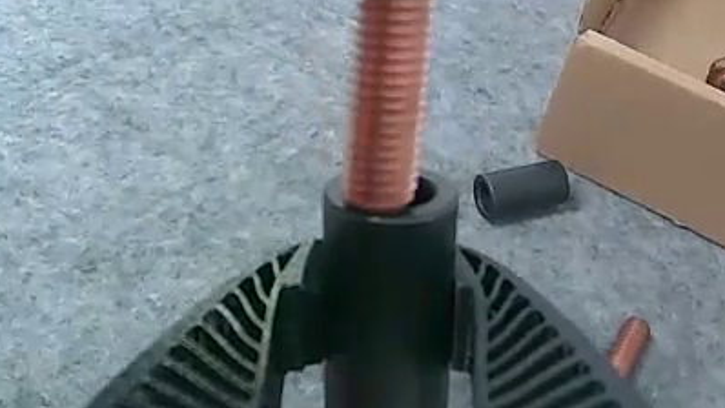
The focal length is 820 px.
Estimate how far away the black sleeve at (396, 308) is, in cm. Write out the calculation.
Real size ≈ 2.2 cm
Opposite edges: (301, 303), (454, 312)
Apparent size = √((454 - 301)² + (312 - 303)²) = 153 px
Distance = focal length × real size / apparent size = 820 × 2.2 / 153 = 11.8 cm
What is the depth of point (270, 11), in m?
0.382
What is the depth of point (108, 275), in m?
0.281
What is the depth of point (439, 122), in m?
0.354
